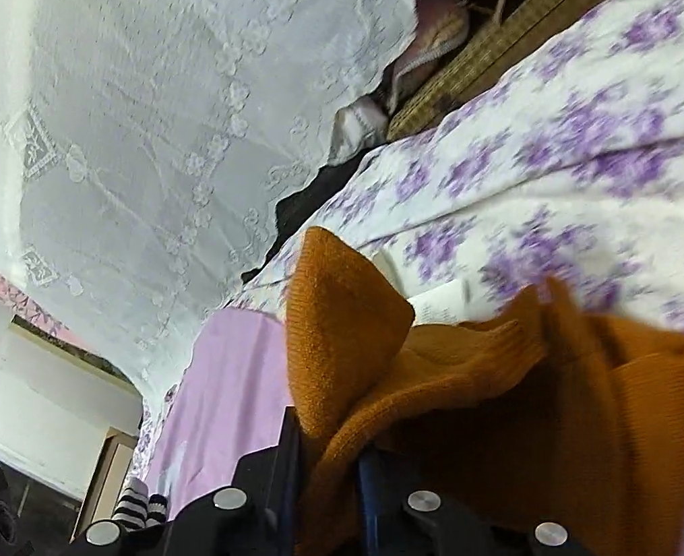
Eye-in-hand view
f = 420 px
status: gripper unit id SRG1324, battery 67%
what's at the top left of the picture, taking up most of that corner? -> a sheer white lace curtain or cloth
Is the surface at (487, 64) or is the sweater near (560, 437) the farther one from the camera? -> The surface at (487, 64)
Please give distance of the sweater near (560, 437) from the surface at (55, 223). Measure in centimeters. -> 102.1 centimetres
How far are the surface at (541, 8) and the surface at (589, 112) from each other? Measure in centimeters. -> 23.0 centimetres
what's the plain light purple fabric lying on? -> the floral sheet
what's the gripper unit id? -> SRG1324
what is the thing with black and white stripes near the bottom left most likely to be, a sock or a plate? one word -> sock
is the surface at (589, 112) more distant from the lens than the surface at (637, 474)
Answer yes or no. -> Yes
